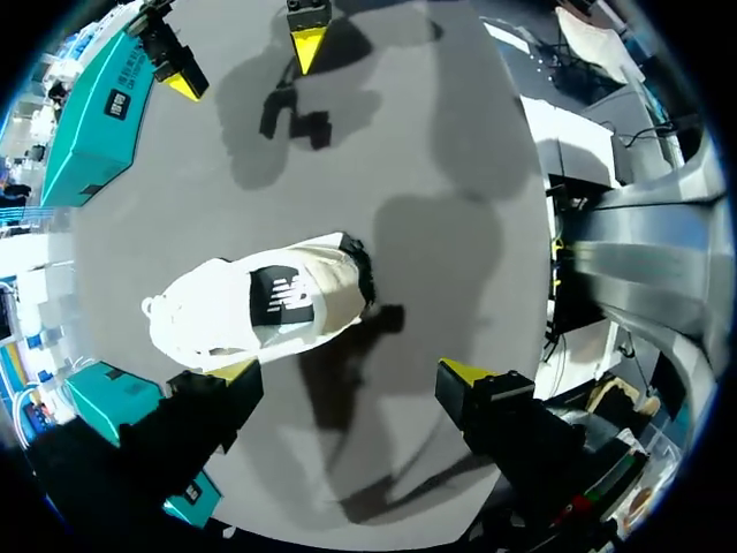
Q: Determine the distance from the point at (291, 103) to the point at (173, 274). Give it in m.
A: 0.273 metres
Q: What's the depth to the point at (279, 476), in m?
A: 0.305 metres
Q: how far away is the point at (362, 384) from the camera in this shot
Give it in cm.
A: 26.8 centimetres
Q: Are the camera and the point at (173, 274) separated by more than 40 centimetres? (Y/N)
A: N
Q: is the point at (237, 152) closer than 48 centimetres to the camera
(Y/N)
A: Y
